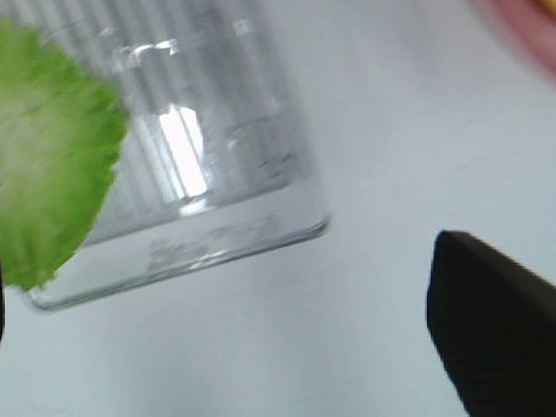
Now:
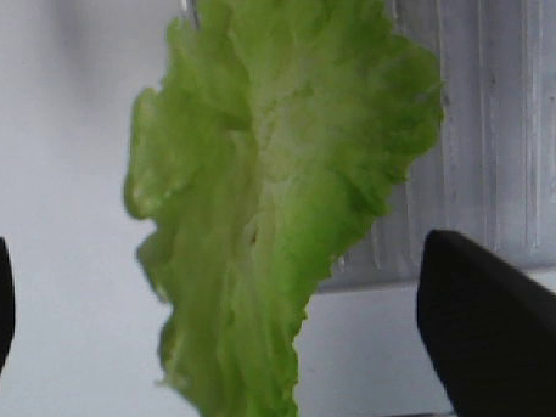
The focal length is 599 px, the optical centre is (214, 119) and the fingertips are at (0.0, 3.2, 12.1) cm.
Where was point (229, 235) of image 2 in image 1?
out of view
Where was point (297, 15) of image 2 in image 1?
[16, 69]
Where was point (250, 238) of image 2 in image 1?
out of view
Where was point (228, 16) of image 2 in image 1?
out of view
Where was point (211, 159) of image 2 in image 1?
out of view
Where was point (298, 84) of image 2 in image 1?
[26, 107]
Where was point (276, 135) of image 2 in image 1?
[15, 135]
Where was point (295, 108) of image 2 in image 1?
[27, 121]
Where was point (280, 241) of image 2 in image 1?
[33, 198]
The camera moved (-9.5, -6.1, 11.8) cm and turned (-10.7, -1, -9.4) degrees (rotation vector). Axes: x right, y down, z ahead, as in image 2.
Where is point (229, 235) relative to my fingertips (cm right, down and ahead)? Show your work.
In image 1: out of view, so can't triangulate
Estimated depth ≈ 11.7 cm
Right of the camera = (x - centre x) × depth / focal length = (229 - 214) × 11.7 / 599 = 0.3 cm
Down from the camera = (y - centre y) × depth / focal length = (235 - 119) × 11.7 / 599 = 2.3 cm
From the fingertips = (right, down, depth) - fingertips = (0.3, 2.3, 11.7) - (0.0, 3.2, 12.1) = (0.3, -0.9, -0.4) cm
Between the fingers? yes
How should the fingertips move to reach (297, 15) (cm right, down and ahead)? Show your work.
In image 1: (16, 69)
Lens distortion: small
Corrected for the turn = (16, 69) rotated by (10.7, 1, 9.4) degrees = (41, -78)
Disparity in x = 41 - 297 = -256 px
Pixels from centre = 41 - 214 = -173 px
Depth = (focal length × move right - pixels from centre × move ahead) / disparity = (599 × (-9.5) - (-173) × 11.8) / (-256) = (-5690.5 - (-2041.4)) / (-256) = -3649.1 / (-256) = 14.3 cm
Right of the camera = (x - centre x) × depth / focal length = (297 - 214) × 14.3 / 599 = 2.0 cm
Down from the camera = (y - centre y) × depth / focal length = (15 - 119) × 14.3 / 599 = -2.5 cm
From the fingertips = (right, down, depth) - fingertips = (2.0, -2.5, 14.3) - (0.0, 3.2, 12.1) = (2.0, -5.7, 2.2) cm
Between the fingers? no
